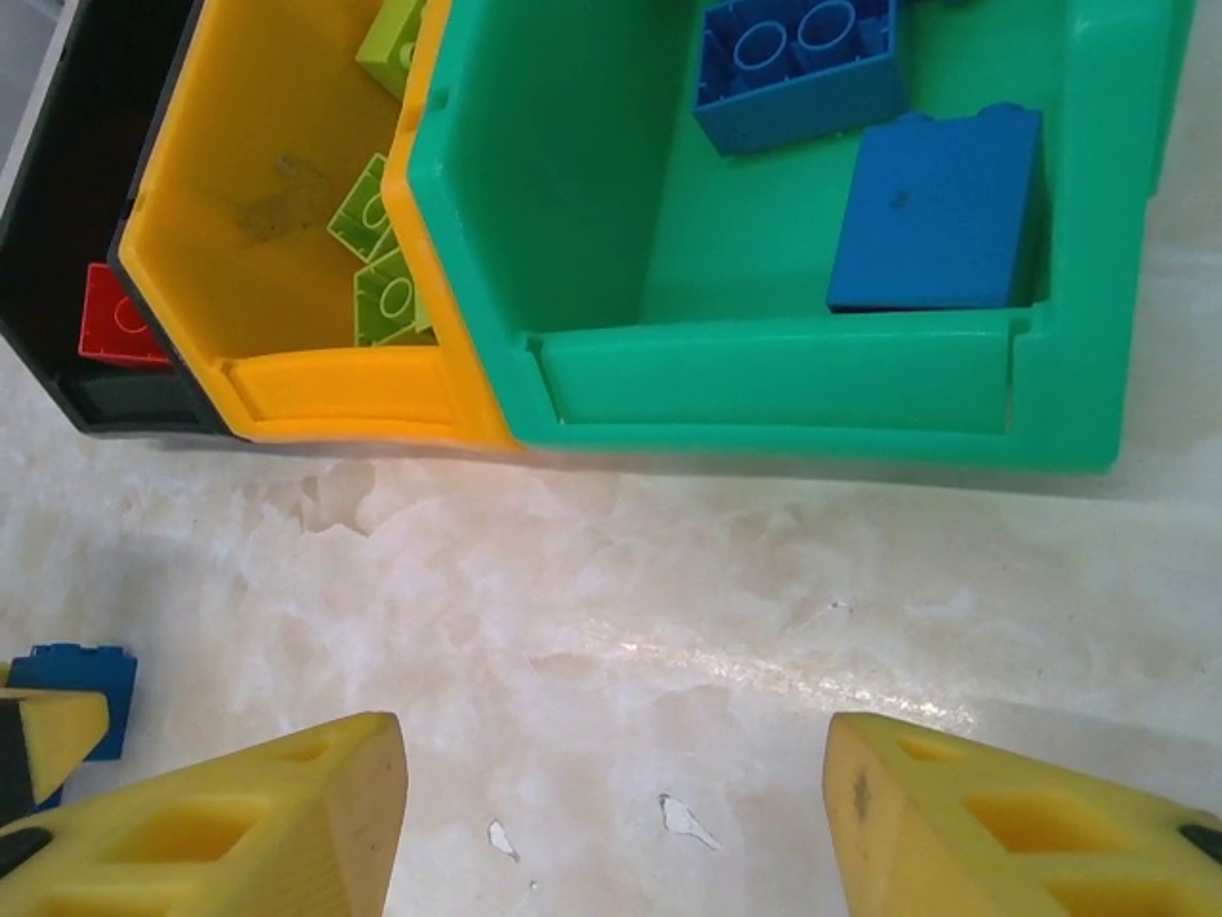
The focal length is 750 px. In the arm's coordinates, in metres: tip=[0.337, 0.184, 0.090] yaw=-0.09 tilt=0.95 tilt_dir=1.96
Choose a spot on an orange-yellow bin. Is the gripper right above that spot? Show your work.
Orange-yellow bin: pixel (268, 191)
Spot straight below the gripper: (820, 744)
Error right in the picture ≈ -0.145 m
Error up in the picture ≈ 0.168 m
Picture right, in the arm's axes = (cos(yaw), sin(yaw)) = (cos(-0.09), sin(-0.09)) = (0.996, -0.090)
Picture up, in the arm's axes = (-sin(yaw), cos(yaw)) = (0.090, 0.996)
Move = error right × picture right + error up × picture up = -0.145 × (0.996, -0.090) + 0.168 × (0.090, 0.996) = (-0.129, 0.180) m
New position = tip + move = (0.337, 0.184) + (-0.129, 0.180) = (0.208, 0.364) m
Length of the move = √((-0.129)² + 0.180²) = 0.221 m
Lined up (within 0.02 m)? 0.221 ≥ 0.02, so no
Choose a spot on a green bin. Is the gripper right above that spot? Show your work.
Green bin: pixel (802, 392)
Spot straight below the gripper: (820, 744)
Error right in the picture ≈ 0.016 m, after correcting for the viewing angle (in raw pixels, the point is left of the landing spot)
Error up in the picture ≈ 0.062 m
Picture right, in the arm's axes = (cos(yaw), sin(yaw)) = (cos(-0.09), sin(-0.09)) = (0.996, -0.090)
Picture up, in the arm's axes = (-sin(yaw), cos(yaw)) = (0.090, 0.996)
Move = error right × picture right + error up × picture up = 0.016 × (0.996, -0.090) + 0.062 × (0.090, 0.996) = (0.022, 0.060) m
New position = tip + move = (0.337, 0.184) + (0.022, 0.060) = (0.359, 0.244) m
Length of the move = √(0.022² + 0.060²) = 0.064 m
Lined up (within 0.02 m)? 0.064 ≥ 0.02, so no
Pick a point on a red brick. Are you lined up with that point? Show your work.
Red brick: pixel (119, 321)
Spot straight below the gripper: (820, 744)
Error right in the picture ≈ -0.207 m
Error up in the picture ≈ 0.136 m
Picture right, in the arm's axes = (cos(yaw), sin(yaw)) = (cos(-0.09), sin(-0.09)) = (0.996, -0.090)
Picture up, in the arm's axes = (-sin(yaw), cos(yaw)) = (0.090, 0.996)
Move = error right × picture right + error up × picture up = -0.207 × (0.996, -0.090) + 0.136 × (0.090, 0.996) = (-0.194, 0.154) m
New position = tip + move = (0.337, 0.184) + (-0.194, 0.154) = (0.143, 0.338) m
Length of the move = √((-0.194)² + 0.154²) = 0.248 m
Lined up (within 0.02 m)? 0.248 ≥ 0.02, so no
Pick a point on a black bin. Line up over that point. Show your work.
Black bin: pixel (86, 172)
Spot straight below the gripper: (820, 744)
Error right in the picture ≈ -0.248 m
Error up in the picture ≈ 0.213 m
Picture right, in the arm's axes = (cos(yaw), sin(yaw)) = (cos(-0.09), sin(-0.09)) = (0.996, -0.090)
Picture up, in the arm's axes = (-sin(yaw), cos(yaw)) = (0.090, 0.996)
Move = error right × picture right + error up × picture up = -0.248 × (0.996, -0.090) + 0.213 × (0.090, 0.996) = (-0.228, 0.234) m
New position = tip + move = (0.337, 0.184) + (-0.228, 0.234) = (0.109, 0.418) m
Length of the move = √((-0.228)² + 0.234²) = 0.327 m
Lined up before the move (within 0.02 m)? 0.327 ≥ 0.02, so no
